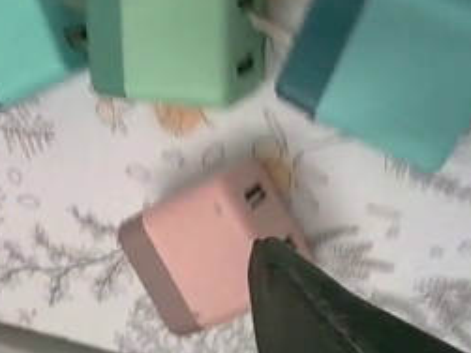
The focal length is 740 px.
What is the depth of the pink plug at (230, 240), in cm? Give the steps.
Physical size ≈ 5.0 cm
Endpoints: (144, 288), (287, 209)
Size in the image = √((287 - 144)² + (288 - 209)²) = 163 px
Distance = focal length · physical size / size in the image = 740 · 5.0 / 163 = 22.7 cm
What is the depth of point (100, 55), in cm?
21.4
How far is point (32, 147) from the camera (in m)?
0.280
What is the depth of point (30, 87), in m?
0.236
